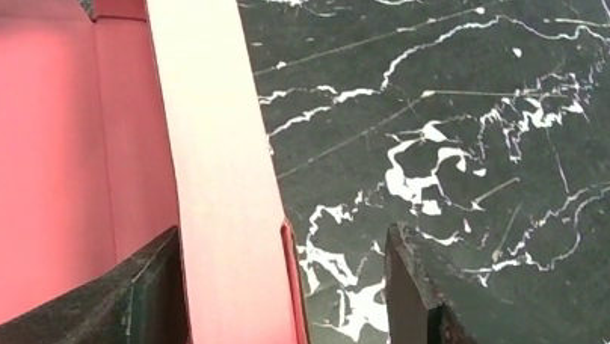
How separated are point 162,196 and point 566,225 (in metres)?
0.160

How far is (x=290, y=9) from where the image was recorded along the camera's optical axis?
26.9cm

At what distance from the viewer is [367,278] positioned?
222 millimetres

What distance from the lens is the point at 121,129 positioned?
0.214 m

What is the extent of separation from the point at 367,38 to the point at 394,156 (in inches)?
2.25

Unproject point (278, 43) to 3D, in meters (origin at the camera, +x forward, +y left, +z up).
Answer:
(0.259, 0.010, 0.051)

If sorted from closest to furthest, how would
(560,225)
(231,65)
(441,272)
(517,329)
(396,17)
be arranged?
(517,329) < (441,272) < (231,65) < (560,225) < (396,17)

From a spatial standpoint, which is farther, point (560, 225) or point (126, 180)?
point (560, 225)

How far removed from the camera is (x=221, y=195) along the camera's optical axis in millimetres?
130

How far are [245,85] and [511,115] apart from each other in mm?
169

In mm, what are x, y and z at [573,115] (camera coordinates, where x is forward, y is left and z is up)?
(293, -122, 26)

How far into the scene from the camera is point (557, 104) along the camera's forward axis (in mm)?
292

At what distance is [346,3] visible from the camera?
0.281 m

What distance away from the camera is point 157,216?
0.660 ft

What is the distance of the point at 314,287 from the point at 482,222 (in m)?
0.075

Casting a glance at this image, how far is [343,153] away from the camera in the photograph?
0.798 feet

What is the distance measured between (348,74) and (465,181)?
0.207 feet

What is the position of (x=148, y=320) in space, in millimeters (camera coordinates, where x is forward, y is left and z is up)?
(106, 25, -24)

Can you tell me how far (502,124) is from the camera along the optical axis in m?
0.276

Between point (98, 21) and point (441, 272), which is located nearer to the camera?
point (441, 272)

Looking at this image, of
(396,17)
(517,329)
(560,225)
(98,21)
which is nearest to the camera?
(517,329)

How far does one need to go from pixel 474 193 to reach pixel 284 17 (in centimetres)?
10.4

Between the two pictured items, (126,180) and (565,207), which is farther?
(565,207)
